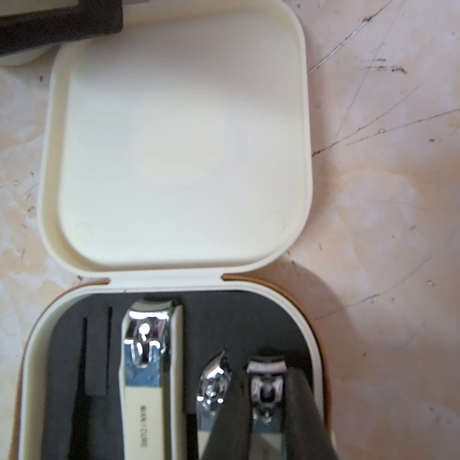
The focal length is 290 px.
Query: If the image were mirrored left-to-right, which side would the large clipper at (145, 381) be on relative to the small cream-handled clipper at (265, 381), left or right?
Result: Right.
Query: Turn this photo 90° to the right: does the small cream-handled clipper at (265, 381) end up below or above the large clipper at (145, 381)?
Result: Below.
